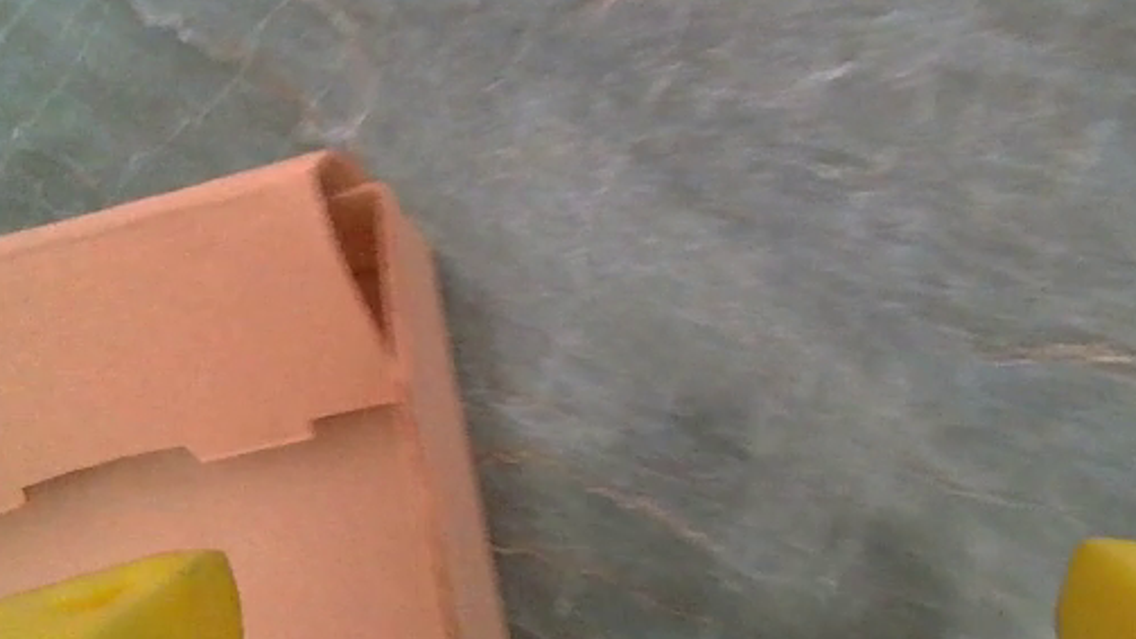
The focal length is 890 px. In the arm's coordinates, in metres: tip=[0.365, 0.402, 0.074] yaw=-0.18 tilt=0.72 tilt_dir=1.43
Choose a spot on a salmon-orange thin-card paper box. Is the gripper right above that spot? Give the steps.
Salmon-orange thin-card paper box: pixel (206, 366)
Where the gripper would land: (655, 553)
Error right in the image ≈ -0.065 m
Error up in the image ≈ 0.026 m
Image right, in the arm's axes = (cos(yaw), sin(yaw)) = (cos(-0.18), sin(-0.18)) = (0.984, -0.179)
Image up, in the arm's axes = (-sin(yaw), cos(yaw)) = (0.179, 0.984)
Move = error right × image right + error up × image up = -0.065 × (0.984, -0.179) + 0.026 × (0.179, 0.984) = (-0.059, 0.037) m
New position = tip + move = (0.365, 0.402) + (-0.059, 0.037) = (0.306, 0.439) m
Length of the move = √((-0.059)² + 0.037²) = 0.070 m
Lined up (within 0.02 m)? 0.070 ≥ 0.02, so no
